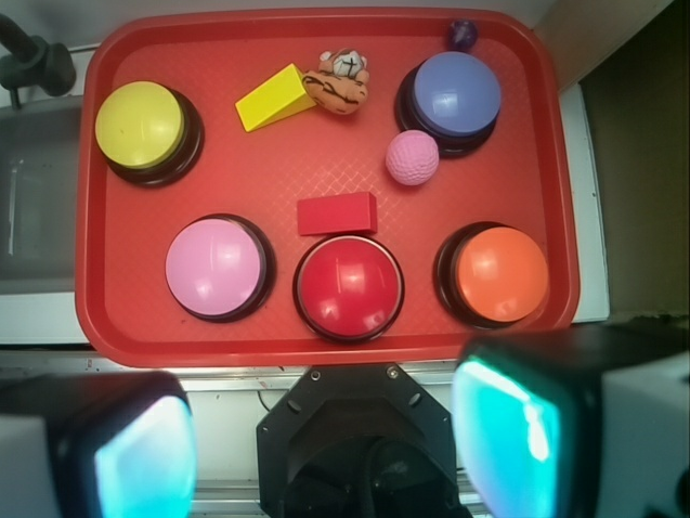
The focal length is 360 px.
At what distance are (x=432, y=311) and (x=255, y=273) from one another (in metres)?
0.149

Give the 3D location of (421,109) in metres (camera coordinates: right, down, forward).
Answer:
(0.061, -0.118, 0.284)

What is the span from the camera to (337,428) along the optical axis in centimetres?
22.0

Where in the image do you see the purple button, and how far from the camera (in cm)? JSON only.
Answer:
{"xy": [453, 93], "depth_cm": 28.3}

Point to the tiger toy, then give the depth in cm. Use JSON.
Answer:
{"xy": [339, 82], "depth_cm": 28.5}

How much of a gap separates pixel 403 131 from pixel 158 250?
9.16 inches

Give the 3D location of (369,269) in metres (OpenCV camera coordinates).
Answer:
(0.019, 0.008, 0.268)

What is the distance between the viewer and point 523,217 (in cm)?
31.6

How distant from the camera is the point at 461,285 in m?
0.273

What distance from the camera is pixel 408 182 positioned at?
0.929ft

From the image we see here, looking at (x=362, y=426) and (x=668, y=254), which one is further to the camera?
(x=668, y=254)

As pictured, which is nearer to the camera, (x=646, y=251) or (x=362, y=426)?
(x=362, y=426)

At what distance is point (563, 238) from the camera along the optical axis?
11.89 inches

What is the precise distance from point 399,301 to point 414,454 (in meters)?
0.112

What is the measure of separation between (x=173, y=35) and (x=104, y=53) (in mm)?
64

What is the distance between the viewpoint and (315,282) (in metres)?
0.267

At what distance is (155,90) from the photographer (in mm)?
274

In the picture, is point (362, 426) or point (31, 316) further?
point (31, 316)

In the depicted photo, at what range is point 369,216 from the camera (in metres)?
0.281
